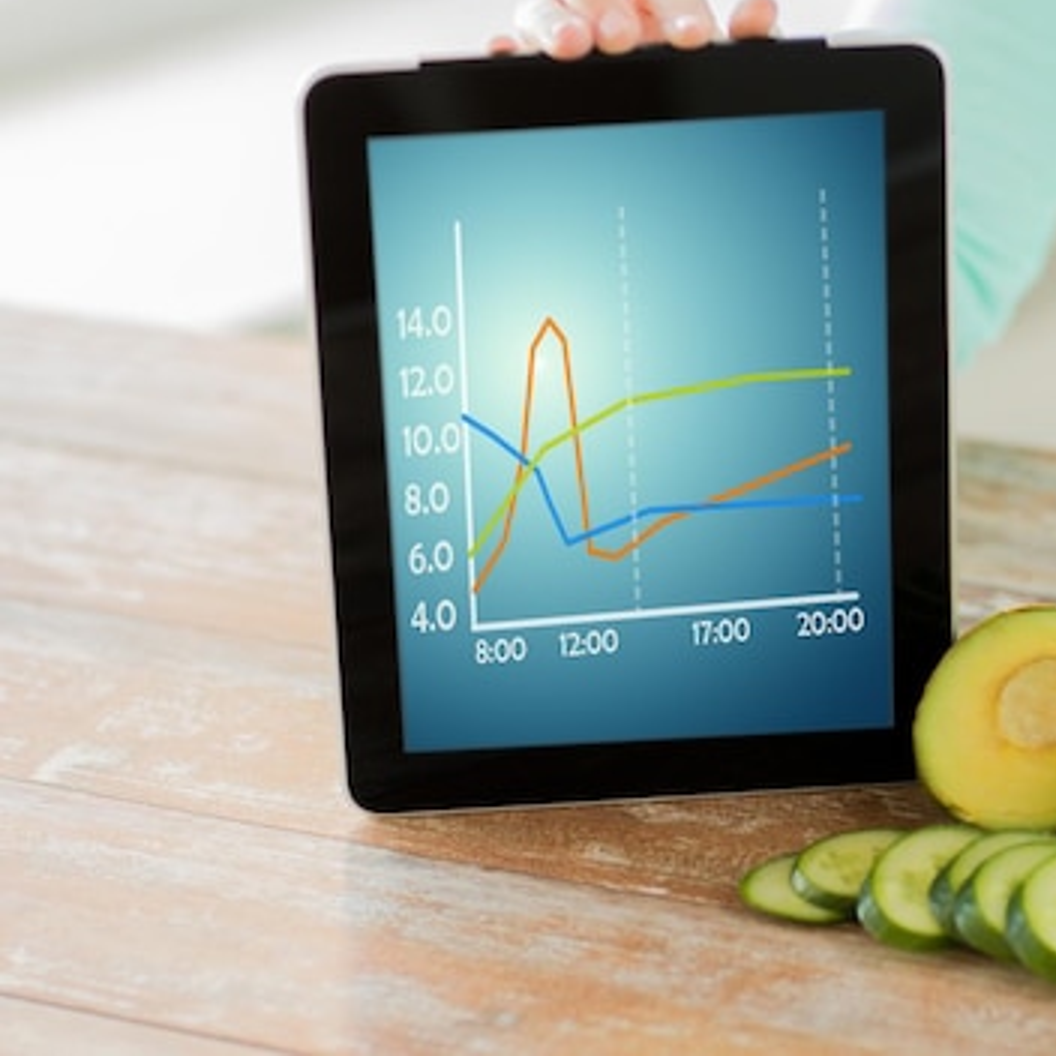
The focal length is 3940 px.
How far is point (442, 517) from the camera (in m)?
1.244
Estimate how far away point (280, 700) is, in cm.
134.3
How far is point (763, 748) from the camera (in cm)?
127.8
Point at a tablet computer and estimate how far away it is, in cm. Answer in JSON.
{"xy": [634, 421], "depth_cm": 124.7}
